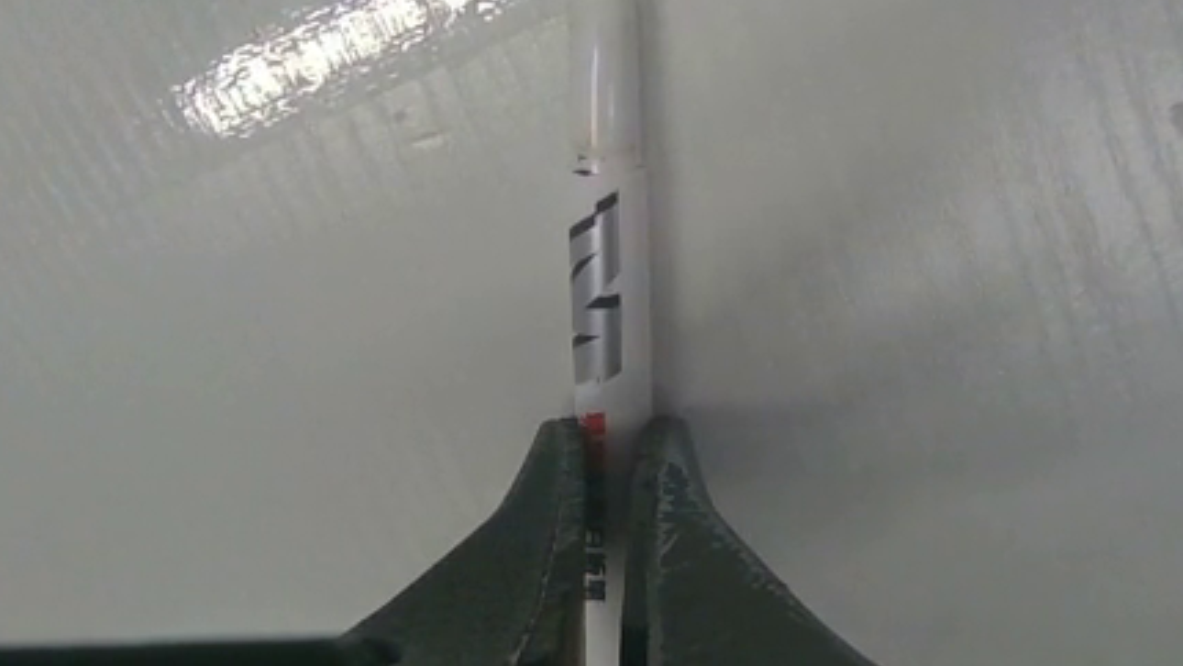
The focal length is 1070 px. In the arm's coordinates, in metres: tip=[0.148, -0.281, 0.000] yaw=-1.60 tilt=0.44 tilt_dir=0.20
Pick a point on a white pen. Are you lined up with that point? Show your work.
White pen: pixel (609, 238)
Going straight down, the gripper lands at: (623, 442)
Gap right in the picture ≈ 0.001 m
Gap up in the picture ≈ 0.036 m
Picture right, in the arm's axes = (cos(yaw), sin(yaw)) = (cos(-1.60), sin(-1.60)) = (-0.029, -1.000)
Picture up, in the arm's axes = (-sin(yaw), cos(yaw)) = (1.000, -0.029)
Move = gap right · picture right + gap up · picture up = 0.001 · (-0.029, -1.000) + 0.036 · (1.000, -0.029) = (0.036, -0.002) m
Goal = tip + move = (0.148, -0.281) + (0.036, -0.002) = (0.184, -0.283) m
Length of the move = √(0.036² + (-0.002)²) = 0.036 m
Lined up (within 0.02 m)? 0.036 ≥ 0.02, so no
